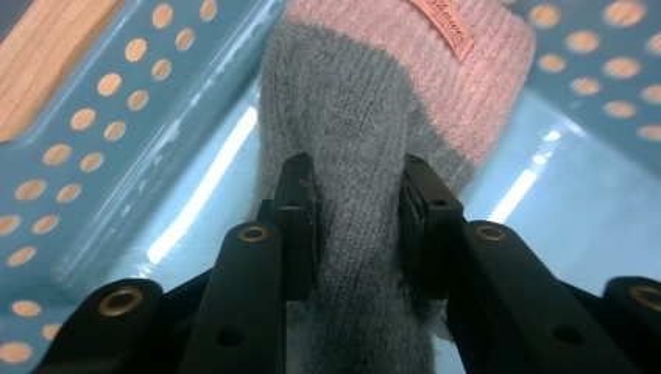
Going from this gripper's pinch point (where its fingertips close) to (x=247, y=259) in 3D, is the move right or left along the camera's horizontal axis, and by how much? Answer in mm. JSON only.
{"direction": "left", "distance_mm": 26}

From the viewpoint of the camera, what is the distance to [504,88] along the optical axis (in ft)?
0.410

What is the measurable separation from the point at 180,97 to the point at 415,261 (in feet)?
0.407

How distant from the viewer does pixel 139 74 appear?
0.406 ft

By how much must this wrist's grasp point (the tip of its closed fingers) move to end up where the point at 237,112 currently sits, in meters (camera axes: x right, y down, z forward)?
(-0.053, -0.036, 0.044)

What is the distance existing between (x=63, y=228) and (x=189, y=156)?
56 mm

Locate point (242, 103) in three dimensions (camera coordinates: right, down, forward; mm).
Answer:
(-41, -39, 156)

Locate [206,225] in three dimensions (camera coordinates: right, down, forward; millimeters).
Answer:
(-56, 17, 152)

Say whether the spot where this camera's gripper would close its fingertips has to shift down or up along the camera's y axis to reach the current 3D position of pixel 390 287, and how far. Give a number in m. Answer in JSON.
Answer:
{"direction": "down", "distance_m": 0.024}

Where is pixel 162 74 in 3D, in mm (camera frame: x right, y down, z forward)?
(-66, -45, 133)

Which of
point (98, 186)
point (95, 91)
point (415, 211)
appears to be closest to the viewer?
point (415, 211)

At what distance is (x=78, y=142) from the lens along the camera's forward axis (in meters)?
0.118

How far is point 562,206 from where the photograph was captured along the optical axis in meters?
0.156

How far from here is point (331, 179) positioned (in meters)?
0.093

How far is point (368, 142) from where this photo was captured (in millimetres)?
94

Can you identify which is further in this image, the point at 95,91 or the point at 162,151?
the point at 162,151

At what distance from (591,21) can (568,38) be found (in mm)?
10

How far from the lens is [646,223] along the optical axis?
6.10 inches

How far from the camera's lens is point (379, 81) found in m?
0.099

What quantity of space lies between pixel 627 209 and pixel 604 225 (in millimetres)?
13

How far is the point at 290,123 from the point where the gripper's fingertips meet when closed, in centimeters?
3.3

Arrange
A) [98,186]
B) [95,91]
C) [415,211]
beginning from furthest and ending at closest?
[98,186] → [95,91] → [415,211]

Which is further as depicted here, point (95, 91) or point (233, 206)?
point (233, 206)

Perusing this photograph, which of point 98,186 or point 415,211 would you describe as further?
point 98,186

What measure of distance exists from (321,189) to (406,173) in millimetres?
24

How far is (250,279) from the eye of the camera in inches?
2.37
